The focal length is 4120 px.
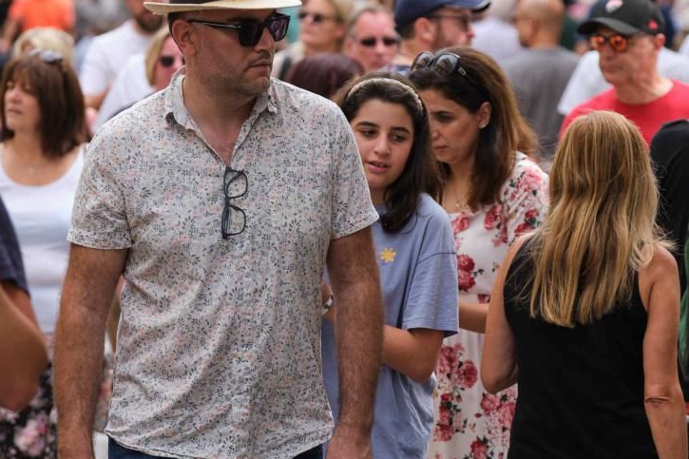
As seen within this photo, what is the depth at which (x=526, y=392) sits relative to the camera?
10395mm

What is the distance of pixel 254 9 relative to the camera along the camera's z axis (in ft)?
29.8

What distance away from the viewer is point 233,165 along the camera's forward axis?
8934mm

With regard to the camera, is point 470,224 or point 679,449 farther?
point 470,224

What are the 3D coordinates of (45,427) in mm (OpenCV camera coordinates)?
(-1134, 749, 15599)

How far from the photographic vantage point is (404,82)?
1149 centimetres

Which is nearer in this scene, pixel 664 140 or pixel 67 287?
pixel 67 287

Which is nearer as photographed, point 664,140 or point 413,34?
point 664,140

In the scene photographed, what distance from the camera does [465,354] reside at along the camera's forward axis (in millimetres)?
11908

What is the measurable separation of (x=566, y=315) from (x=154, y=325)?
1.55 metres

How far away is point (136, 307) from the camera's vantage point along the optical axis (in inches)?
356

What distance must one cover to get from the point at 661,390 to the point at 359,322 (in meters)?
1.05

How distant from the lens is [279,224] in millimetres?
8891

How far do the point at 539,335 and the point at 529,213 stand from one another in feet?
5.28

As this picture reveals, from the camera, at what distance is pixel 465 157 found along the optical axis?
475 inches

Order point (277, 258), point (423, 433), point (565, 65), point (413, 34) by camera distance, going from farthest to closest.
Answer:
point (565, 65) → point (413, 34) → point (423, 433) → point (277, 258)

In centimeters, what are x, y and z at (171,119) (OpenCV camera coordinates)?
(-38, -24, 911)

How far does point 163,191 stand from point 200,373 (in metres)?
0.43

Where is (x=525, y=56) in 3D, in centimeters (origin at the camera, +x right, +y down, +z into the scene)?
(98, -94, 2249)

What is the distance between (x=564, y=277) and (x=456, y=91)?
197 cm

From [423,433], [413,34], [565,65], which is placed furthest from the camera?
[565,65]

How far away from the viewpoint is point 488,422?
11.8 m

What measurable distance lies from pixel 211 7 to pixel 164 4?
8.1 inches
